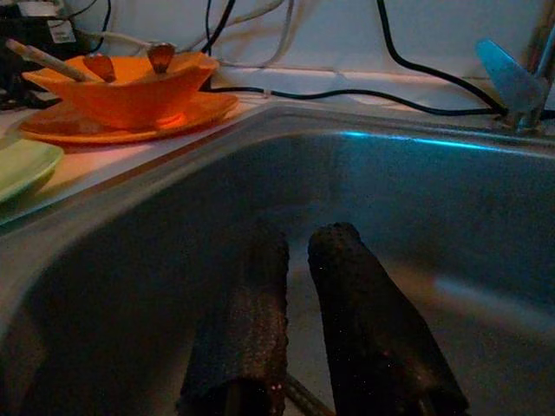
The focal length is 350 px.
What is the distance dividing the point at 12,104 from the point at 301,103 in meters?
0.40

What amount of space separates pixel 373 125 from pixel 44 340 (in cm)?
32.8

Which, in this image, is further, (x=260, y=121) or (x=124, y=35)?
(x=124, y=35)

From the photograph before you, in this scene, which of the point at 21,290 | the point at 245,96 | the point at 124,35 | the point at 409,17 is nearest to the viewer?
the point at 21,290

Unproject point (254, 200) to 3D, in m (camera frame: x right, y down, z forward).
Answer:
(-0.023, -0.005, 0.356)

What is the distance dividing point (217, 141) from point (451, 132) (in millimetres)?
227

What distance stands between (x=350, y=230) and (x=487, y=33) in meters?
0.37

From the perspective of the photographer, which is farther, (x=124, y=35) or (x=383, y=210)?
(x=124, y=35)

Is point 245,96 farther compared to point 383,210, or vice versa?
point 245,96

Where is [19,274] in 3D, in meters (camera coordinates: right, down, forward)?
(-0.124, 0.033, 0.167)

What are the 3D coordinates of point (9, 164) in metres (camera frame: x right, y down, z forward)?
(-0.198, -0.031, 0.258)

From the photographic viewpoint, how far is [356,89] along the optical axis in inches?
17.02

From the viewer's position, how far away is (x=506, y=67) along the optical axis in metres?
0.29

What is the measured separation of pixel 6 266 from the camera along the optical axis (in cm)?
16.9

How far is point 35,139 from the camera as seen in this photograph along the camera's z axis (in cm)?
31.8

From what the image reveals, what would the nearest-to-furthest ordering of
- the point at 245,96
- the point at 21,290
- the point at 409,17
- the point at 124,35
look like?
the point at 21,290 < the point at 409,17 < the point at 245,96 < the point at 124,35

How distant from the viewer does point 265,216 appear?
37.2cm

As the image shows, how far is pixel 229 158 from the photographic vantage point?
32.3 cm

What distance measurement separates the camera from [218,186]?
31.5cm

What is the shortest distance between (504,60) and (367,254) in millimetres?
295

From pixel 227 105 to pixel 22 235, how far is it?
0.25 metres

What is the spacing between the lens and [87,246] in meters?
0.21

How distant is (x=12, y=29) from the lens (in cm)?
55.1
